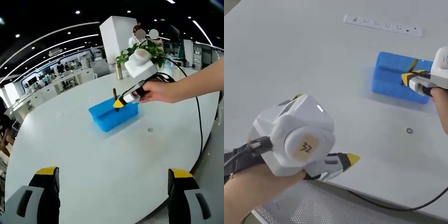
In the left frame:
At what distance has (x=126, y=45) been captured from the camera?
99.73 inches

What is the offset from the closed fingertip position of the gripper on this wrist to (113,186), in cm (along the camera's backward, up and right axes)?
(-6.6, -10.1, -0.4)

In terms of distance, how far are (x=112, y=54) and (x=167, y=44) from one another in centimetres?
388.9

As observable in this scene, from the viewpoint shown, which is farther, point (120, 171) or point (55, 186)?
point (120, 171)

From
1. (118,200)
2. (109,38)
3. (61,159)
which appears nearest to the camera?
(118,200)

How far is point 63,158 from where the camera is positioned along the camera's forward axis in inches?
10.69

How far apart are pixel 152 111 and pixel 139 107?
0.06 meters

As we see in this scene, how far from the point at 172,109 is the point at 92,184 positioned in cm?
40.5

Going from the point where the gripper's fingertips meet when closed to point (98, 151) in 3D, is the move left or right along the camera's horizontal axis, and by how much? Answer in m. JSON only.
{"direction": "left", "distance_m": 0.046}

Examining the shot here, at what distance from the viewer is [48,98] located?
215.7 cm

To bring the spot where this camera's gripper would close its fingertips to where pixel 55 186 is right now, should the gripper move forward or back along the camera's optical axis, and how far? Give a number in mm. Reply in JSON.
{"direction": "back", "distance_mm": 53}

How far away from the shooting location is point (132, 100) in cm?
27.6

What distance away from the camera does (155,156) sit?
0.722 ft

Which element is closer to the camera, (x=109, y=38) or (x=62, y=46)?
(x=109, y=38)

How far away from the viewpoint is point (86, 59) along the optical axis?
2.83 metres

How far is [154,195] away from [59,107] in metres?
0.73

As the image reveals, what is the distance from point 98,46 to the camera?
178.78 inches

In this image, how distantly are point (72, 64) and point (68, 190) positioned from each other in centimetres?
548.8

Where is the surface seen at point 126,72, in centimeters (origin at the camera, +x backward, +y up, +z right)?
(-110.4, 48.1, 17.2)

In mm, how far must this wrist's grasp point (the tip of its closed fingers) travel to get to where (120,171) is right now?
125

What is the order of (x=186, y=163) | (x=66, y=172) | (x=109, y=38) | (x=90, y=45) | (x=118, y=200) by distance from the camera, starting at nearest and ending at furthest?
(x=118, y=200), (x=186, y=163), (x=66, y=172), (x=109, y=38), (x=90, y=45)

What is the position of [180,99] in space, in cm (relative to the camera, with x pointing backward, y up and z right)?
(-20.5, 3.6, 17.2)

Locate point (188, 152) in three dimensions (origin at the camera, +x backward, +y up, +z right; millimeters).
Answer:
(-192, -107, 209)

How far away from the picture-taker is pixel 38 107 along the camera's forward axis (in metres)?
0.84

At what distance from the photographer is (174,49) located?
390.2 cm

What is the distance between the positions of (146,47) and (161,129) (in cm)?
62.6

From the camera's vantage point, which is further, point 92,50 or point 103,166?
point 92,50
